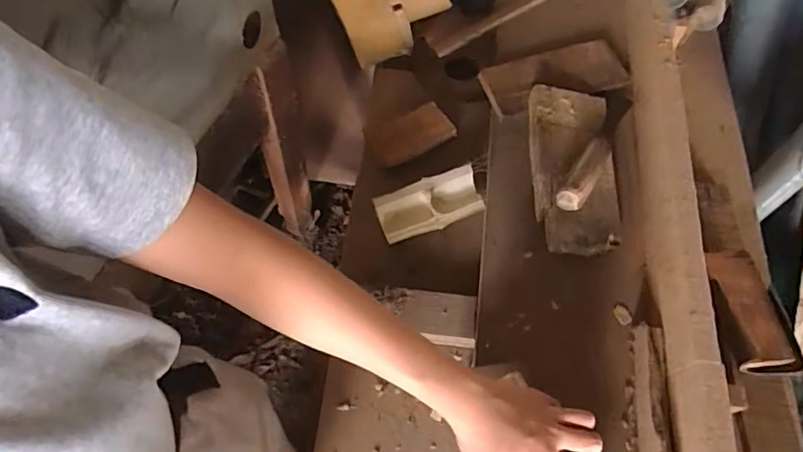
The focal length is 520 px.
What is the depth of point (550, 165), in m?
0.582
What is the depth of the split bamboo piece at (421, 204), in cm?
64.4
